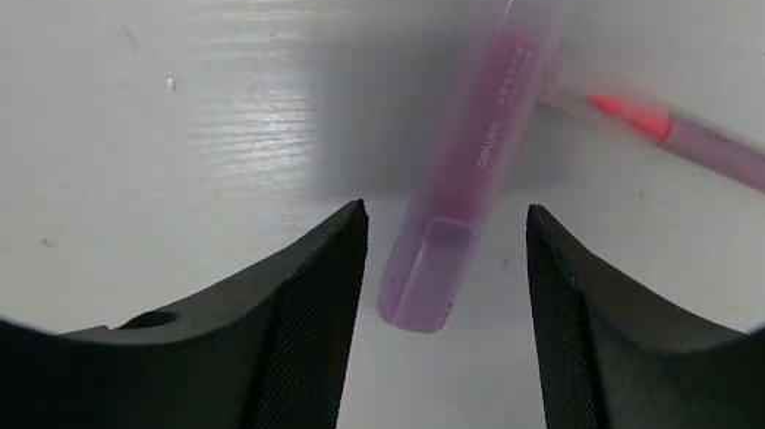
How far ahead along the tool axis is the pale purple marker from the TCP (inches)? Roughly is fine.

1 in

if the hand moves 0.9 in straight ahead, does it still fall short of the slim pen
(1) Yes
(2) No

1

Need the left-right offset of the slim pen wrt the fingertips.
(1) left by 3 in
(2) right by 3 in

2

